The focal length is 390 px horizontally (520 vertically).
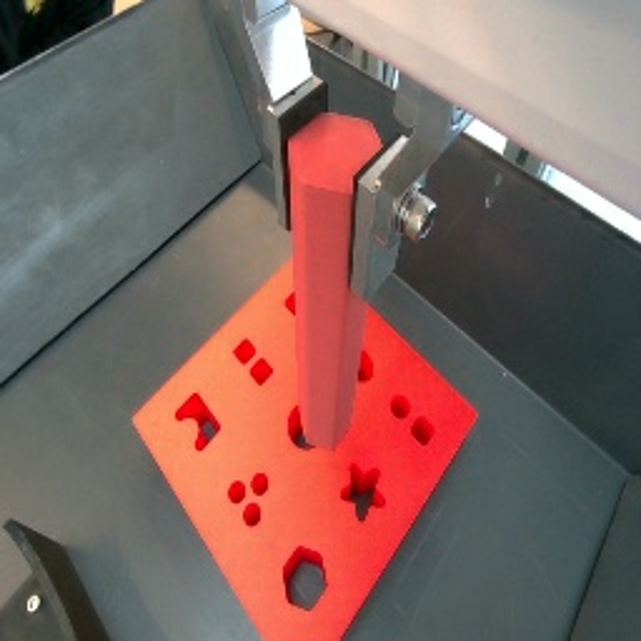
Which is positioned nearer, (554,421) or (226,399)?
(226,399)

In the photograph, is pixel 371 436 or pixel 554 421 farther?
pixel 554 421

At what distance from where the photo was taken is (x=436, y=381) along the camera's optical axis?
37.1cm

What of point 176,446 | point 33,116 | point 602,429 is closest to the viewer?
point 176,446

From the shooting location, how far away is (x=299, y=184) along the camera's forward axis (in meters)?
0.12

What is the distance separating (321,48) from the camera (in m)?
0.38

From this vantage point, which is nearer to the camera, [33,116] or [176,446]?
[176,446]

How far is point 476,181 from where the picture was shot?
33.9cm

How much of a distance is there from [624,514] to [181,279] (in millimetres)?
498

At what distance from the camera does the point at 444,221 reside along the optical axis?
1.271ft

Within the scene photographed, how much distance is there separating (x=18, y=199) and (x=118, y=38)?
0.19 metres

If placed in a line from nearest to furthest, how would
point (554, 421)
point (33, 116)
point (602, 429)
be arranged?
point (602, 429), point (554, 421), point (33, 116)

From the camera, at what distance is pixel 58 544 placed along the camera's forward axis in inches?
13.83

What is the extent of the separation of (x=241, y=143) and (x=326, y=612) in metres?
0.46

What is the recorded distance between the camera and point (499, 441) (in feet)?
1.30

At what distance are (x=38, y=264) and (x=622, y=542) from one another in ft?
2.04

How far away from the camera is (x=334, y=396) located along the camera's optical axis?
0.18m

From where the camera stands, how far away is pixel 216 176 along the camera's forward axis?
21.62 inches

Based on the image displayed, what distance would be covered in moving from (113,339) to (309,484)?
0.28 meters

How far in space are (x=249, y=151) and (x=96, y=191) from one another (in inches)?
8.22

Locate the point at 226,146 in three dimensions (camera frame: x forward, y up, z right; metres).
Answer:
(0.555, 0.186, -0.124)

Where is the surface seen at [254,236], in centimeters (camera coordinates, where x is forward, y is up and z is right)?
(52.1, 8.4, -7.9)

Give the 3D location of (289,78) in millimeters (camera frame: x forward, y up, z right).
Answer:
(126, 58, -8)
